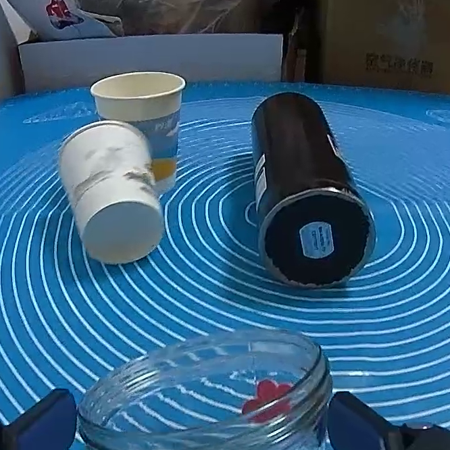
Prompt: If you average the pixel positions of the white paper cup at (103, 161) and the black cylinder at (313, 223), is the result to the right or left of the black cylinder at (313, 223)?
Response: left

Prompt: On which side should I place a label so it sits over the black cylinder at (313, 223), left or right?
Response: right

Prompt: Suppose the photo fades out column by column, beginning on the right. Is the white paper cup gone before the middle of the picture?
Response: no

